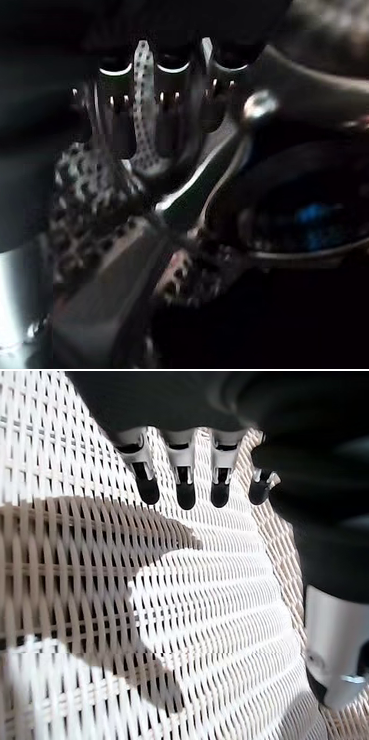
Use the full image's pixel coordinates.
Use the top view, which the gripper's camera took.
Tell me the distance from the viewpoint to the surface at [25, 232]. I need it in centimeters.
Roughly 6.4 centimeters
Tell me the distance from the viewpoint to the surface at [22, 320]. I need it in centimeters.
Roughly 7.9 centimeters
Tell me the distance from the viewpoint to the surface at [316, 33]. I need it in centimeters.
Roughly 17.0 centimeters
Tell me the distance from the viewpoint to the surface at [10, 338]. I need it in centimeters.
Roughly 8.1 centimeters
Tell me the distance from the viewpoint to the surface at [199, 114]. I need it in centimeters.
Roughly 13.9 centimeters
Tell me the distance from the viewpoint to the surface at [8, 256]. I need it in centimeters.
Roughly 6.5 centimeters
